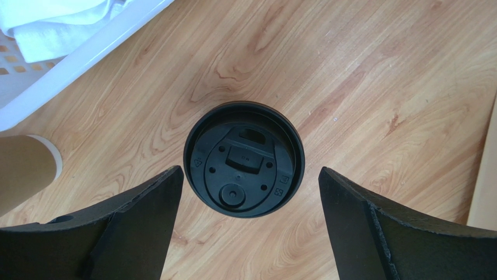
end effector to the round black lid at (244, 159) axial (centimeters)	2
